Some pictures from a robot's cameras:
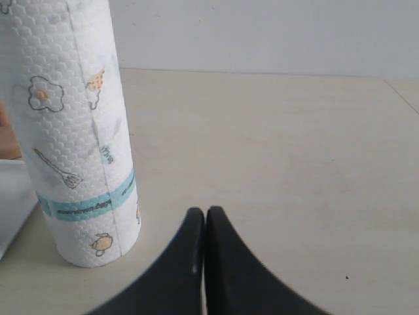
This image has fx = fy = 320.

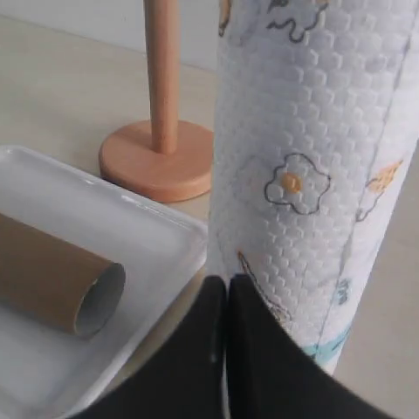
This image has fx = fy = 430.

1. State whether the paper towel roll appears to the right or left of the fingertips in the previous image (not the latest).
left
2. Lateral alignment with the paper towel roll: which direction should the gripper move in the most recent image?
right
